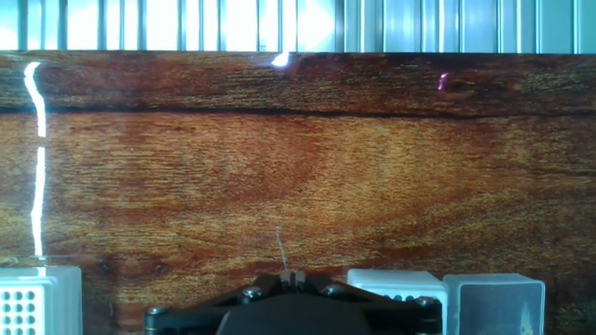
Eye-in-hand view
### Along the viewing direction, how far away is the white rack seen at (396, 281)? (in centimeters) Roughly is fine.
39 cm.

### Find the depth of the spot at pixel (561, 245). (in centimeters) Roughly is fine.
43 cm.

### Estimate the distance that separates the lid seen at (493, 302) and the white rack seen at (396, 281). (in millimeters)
90 mm.

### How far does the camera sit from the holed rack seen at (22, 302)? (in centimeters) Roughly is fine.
36 cm.

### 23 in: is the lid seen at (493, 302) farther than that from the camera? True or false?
False.

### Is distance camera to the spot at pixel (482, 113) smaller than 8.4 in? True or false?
False.

